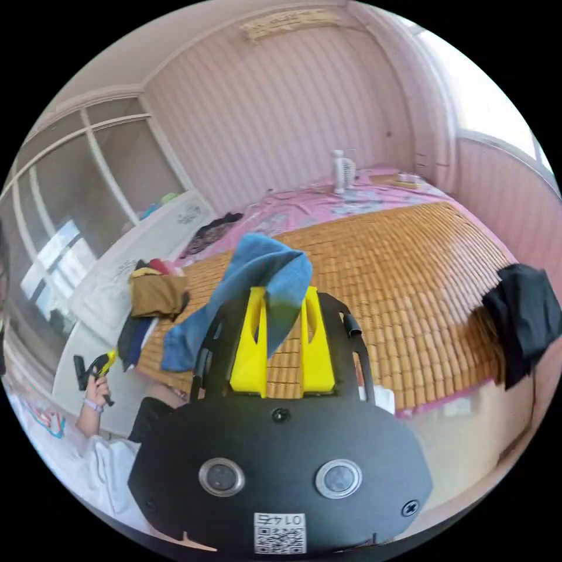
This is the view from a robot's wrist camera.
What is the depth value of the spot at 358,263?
46.4 cm.
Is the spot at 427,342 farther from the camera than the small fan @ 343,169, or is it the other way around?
The small fan @ 343,169.
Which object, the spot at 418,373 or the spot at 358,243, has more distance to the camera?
The spot at 358,243.
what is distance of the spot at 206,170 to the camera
140.3 cm.
